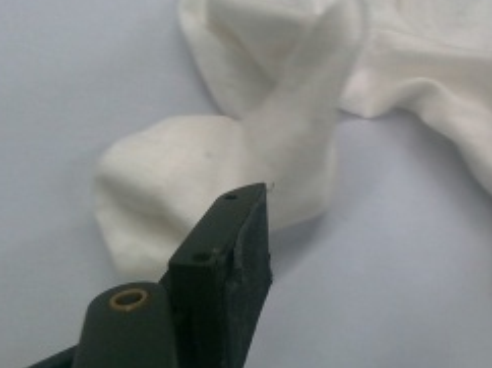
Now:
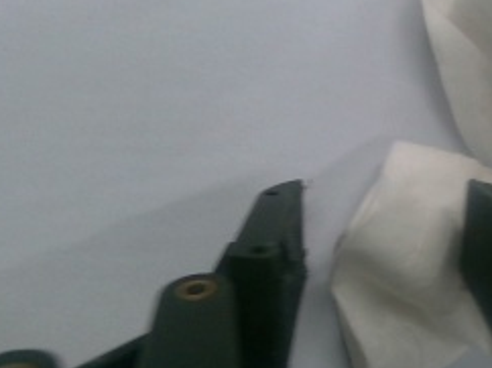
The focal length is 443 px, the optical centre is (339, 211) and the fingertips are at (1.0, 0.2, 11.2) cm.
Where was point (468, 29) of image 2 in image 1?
[214, 27]
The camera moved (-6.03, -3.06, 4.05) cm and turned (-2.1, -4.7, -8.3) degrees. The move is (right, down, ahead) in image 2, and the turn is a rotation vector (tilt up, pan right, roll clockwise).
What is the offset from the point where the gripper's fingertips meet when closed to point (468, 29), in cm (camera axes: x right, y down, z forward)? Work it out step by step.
Match in image 1: (214, 27)
Lens distortion: small
With the camera's turn undone = (214, 27) rotated by (2.1, 4.7, 8.3) degrees = (279, -3)
Shift in x = 279 − 468 = -189 px
Pixels from centre = 279 − 339 = -60 px
Depth = (focal length × move right − pixels from centre × move ahead) ÷ shift = (443 × (-6.03) − (-60) × 4.05) ÷ (-189) = (-2671.29 − (-243)) ÷ (-189) = -2428.29 ÷ (-189) = 12.8 cm
Right of the camera = (x − centre x) × depth ÷ focal length = (468 − 339) × 12.8 ÷ 443 = 3.7 cm
Down from the camera = (y − centre y) × depth ÷ focal length = (29 − 211) × 12.8 ÷ 443 = -5.3 cm
From the fingertips = (right, down, depth) − fingertips = (3.7, -5.3, 12.8) − (1.0, 0.2, 11.2) = (2.7, -5.5, 1.6) cm
If I closed now, would that point be between the fingertips? no
